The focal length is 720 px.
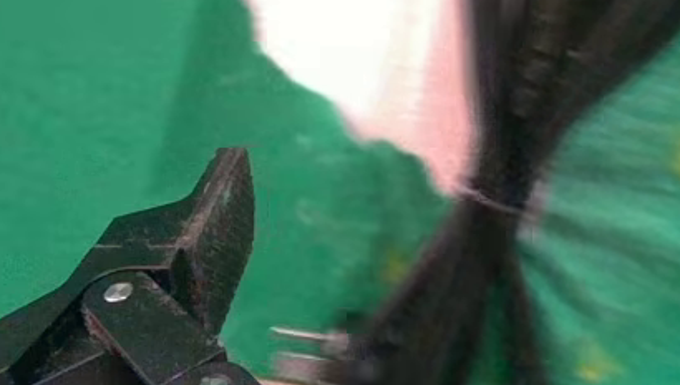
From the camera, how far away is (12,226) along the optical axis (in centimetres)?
27.4

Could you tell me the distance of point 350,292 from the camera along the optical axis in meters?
0.20

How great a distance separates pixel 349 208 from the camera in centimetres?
20.7

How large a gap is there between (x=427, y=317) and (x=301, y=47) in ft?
0.28

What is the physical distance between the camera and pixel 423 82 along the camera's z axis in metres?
0.20

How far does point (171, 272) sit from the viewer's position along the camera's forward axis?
11.9 cm

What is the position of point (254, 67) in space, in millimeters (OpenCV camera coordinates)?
(-25, -38, 219)

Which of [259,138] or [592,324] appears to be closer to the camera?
[592,324]

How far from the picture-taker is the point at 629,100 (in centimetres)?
17.2

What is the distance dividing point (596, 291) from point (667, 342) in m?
0.02

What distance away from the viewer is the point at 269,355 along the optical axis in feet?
0.70

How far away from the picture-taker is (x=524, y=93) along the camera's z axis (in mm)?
168

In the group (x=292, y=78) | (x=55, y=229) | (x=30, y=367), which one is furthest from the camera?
(x=55, y=229)

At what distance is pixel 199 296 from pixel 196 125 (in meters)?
0.11

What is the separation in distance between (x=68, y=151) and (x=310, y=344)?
0.11 m

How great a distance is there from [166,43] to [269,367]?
0.10 metres

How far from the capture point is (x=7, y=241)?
277 mm

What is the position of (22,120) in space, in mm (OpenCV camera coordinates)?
(-106, -25, 259)

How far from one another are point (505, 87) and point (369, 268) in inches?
2.50

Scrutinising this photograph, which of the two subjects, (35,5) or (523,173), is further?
(35,5)

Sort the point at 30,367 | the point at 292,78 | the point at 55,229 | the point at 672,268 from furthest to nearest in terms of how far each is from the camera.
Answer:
the point at 55,229 > the point at 292,78 > the point at 672,268 > the point at 30,367

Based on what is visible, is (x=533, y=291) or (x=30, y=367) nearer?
(x=30, y=367)

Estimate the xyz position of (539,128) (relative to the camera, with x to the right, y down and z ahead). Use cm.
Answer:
(4.8, -1.5, 16.9)
